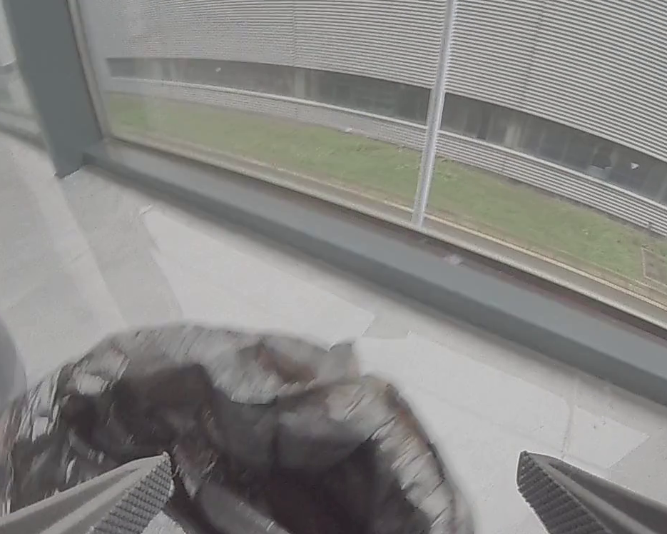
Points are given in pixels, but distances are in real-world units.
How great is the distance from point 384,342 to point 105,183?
0.75 m

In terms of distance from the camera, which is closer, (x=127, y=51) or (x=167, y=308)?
(x=167, y=308)

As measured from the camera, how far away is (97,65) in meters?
0.75

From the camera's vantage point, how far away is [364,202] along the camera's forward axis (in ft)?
1.94

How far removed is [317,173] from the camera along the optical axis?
0.61 metres

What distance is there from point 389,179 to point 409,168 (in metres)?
0.04

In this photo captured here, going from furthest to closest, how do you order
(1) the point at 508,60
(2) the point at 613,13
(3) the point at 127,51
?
(3) the point at 127,51
(1) the point at 508,60
(2) the point at 613,13

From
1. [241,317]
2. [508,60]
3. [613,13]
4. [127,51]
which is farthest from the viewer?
[127,51]

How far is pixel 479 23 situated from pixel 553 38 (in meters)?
0.09

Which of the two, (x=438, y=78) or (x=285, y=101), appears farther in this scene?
(x=285, y=101)

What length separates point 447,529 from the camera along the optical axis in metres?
0.11

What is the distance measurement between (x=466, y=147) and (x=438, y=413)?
332 millimetres

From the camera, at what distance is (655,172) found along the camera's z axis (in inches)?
13.31

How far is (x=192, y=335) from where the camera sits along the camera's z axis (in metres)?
0.17

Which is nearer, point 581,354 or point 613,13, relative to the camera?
point 613,13

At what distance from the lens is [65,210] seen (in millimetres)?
713

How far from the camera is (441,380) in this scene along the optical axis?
0.43m

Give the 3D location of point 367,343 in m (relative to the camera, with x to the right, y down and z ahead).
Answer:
(0.044, 0.099, 0.469)

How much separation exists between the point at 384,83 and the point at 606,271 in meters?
0.39

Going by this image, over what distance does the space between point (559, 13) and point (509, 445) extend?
472 millimetres

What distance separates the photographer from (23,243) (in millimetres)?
632

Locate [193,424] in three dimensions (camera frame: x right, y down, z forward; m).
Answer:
(-0.068, 0.076, 0.164)

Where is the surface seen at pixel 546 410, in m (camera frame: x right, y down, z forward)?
(0.256, 0.171, 0.390)
